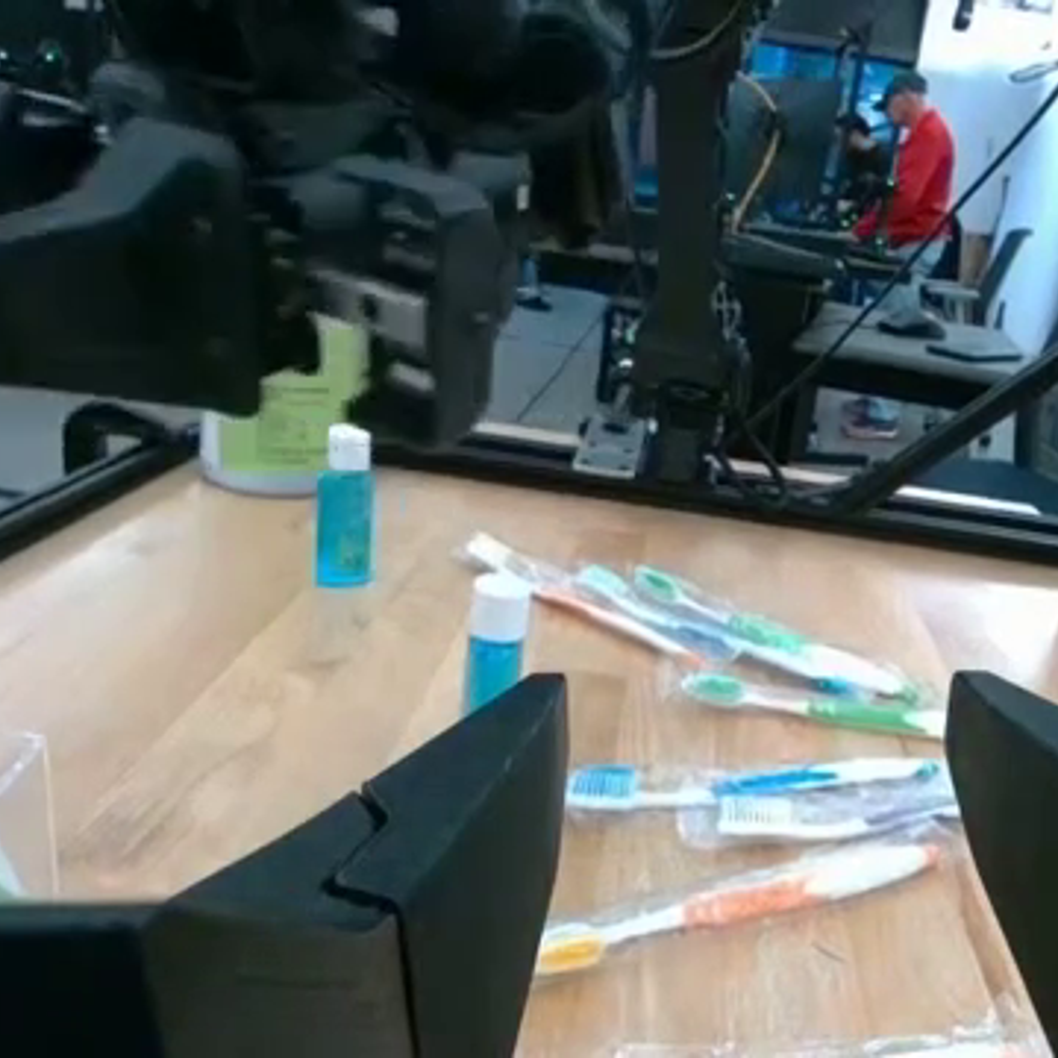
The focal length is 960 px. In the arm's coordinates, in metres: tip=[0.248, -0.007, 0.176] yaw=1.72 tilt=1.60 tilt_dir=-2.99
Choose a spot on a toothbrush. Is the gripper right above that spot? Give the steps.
Toothbrush: at (850, 871)
Where the gripper would land: below the picture
Gap right in the picture ≈ 0.085 m
Gap up in the picture ≈ 0.213 m
Picture right, in the arm's axes = (cos(yaw), sin(yaw)) = (cos(1.72), sin(1.72)) = (-0.149, 0.989)
Picture up, in the arm's axes = (-sin(yaw), cos(yaw)) = (-0.989, -0.149)
Move = gap right × picture right + gap up × picture up = 0.085 × (-0.149, 0.989) + 0.213 × (-0.989, -0.149) = (-0.223, 0.052) m
Target = tip + move = (0.248, -0.007) + (-0.223, 0.052) = (0.025, 0.045) m
Length of the move = √((-0.223)² + 0.052²) = 0.229 m
Lined up (within 0.02 m)? 0.229 ≥ 0.02, so no
